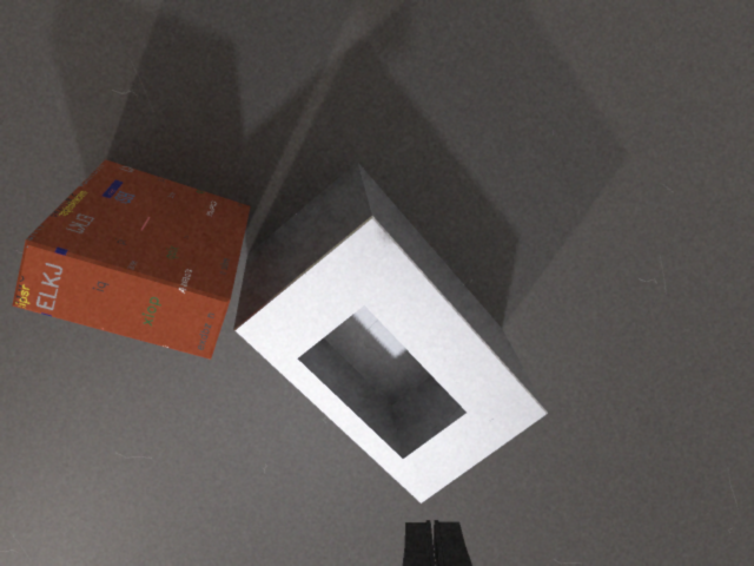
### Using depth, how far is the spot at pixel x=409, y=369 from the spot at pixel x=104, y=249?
115 millimeters

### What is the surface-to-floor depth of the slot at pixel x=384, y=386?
31 millimeters

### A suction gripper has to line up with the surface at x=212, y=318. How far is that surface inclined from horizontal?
0 degrees

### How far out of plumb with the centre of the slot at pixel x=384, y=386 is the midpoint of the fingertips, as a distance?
5 millimeters

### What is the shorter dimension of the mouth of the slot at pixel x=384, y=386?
26 millimeters

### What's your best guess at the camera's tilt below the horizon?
65 degrees

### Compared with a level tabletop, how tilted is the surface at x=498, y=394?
0 degrees

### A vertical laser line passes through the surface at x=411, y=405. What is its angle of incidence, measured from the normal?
90 degrees

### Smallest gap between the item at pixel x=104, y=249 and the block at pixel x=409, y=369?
4 millimeters

